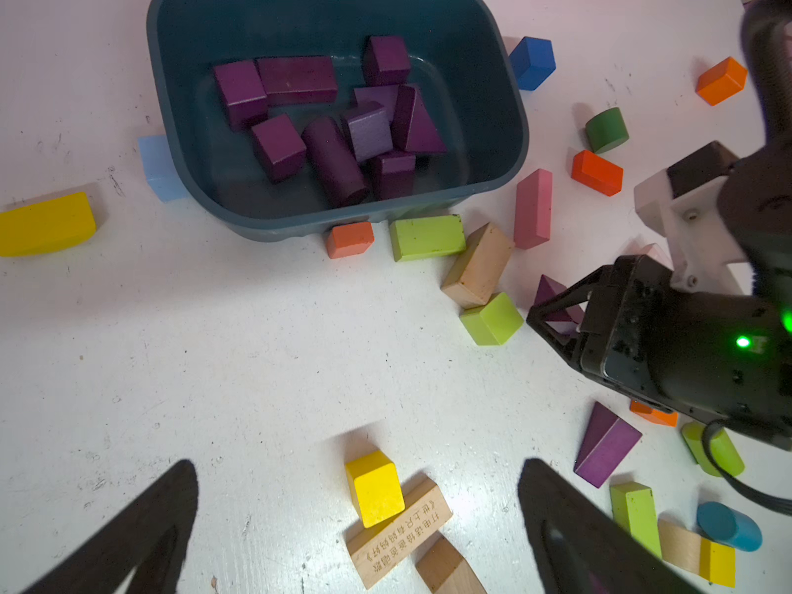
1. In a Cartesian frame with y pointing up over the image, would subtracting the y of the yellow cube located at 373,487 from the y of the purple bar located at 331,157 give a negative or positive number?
positive
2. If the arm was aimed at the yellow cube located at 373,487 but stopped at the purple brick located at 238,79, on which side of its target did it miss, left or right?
left
